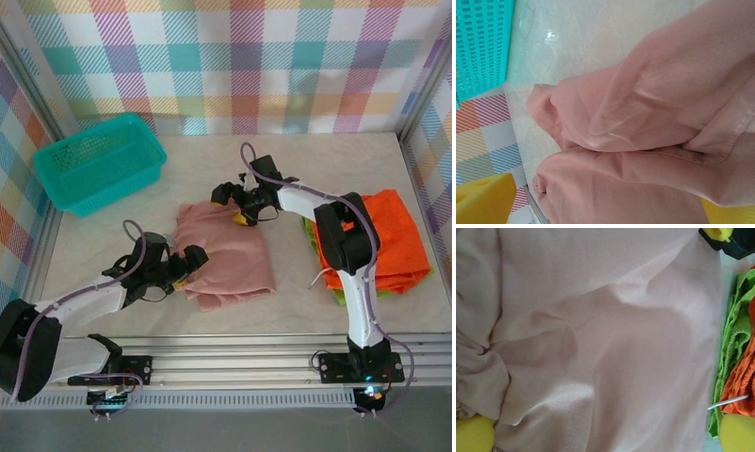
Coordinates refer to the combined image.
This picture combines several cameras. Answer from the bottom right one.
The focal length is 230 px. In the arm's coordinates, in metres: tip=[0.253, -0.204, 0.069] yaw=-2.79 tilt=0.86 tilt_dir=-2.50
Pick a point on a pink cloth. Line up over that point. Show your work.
Pink cloth: at (594, 345)
Where the gripper would land: (548, 397)
Gap right in the picture: about 0.046 m
Gap up in the picture: about 0.016 m
Picture right, in the arm's axes = (cos(yaw), sin(yaw)) = (cos(-2.79), sin(-2.79)) = (-0.939, -0.344)
Picture up, in the arm's axes = (-sin(yaw), cos(yaw)) = (0.344, -0.939)
Move = gap right * picture right + gap up * picture up = 0.046 * (-0.939, -0.344) + 0.016 * (0.344, -0.939) = (-0.038, -0.031) m
New position = tip + move = (0.253, -0.204) + (-0.038, -0.031) = (0.215, -0.235) m
Length of the move = sqrt((-0.038)^2 + (-0.031)^2) = 0.049 m
Lined up before the move (within 0.02 m)? 0.049 >= 0.02, so no
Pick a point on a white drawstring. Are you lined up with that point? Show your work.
White drawstring: at (728, 402)
Where the gripper would land: (548, 397)
Gap right in the picture: about 0.303 m
Gap up in the picture: about -0.120 m
Picture right, in the arm's axes = (cos(yaw), sin(yaw)) = (cos(-2.79), sin(-2.79)) = (-0.939, -0.344)
Picture up, in the arm's axes = (-sin(yaw), cos(yaw)) = (0.344, -0.939)
Move = gap right * picture right + gap up * picture up = 0.303 * (-0.939, -0.344) + (-0.120) * (0.344, -0.939) = (-0.326, 0.008) m
New position = tip + move = (0.253, -0.204) + (-0.326, 0.008) = (-0.073, -0.196) m
Length of the move = sqrt((-0.326)^2 + 0.008^2) = 0.326 m
Lined up (within 0.02 m)? 0.326 >= 0.02, so no
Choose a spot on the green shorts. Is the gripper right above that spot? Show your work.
Green shorts: at (732, 339)
Where the gripper would land: (548, 397)
Gap right in the picture: about 0.330 m
Gap up in the picture: about -0.029 m (as if seen from straight overhead; perspective puts the point's pixel above the landing spot)
Picture right, in the arm's axes = (cos(yaw), sin(yaw)) = (cos(-2.79), sin(-2.79)) = (-0.939, -0.344)
Picture up, in the arm's axes = (-sin(yaw), cos(yaw)) = (0.344, -0.939)
Move = gap right * picture right + gap up * picture up = 0.330 * (-0.939, -0.344) + (-0.029) * (0.344, -0.939) = (-0.320, -0.086) m
New position = tip + move = (0.253, -0.204) + (-0.320, -0.086) = (-0.067, -0.290) m
Length of the move = sqrt((-0.320)^2 + (-0.086)^2) = 0.331 m
Lined up (within 0.02 m)? 0.331 >= 0.02, so no
